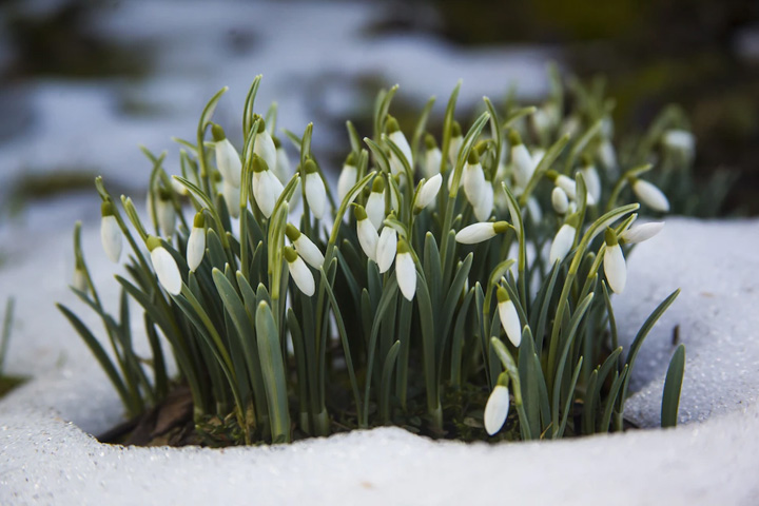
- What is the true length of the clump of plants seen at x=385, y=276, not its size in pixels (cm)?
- About 23.9 centimeters
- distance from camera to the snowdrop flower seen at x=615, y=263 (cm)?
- About 37.1 centimeters
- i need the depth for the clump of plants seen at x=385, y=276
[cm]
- About 40.0 centimeters
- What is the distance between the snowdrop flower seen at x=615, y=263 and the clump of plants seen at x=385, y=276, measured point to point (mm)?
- About 86 millimeters
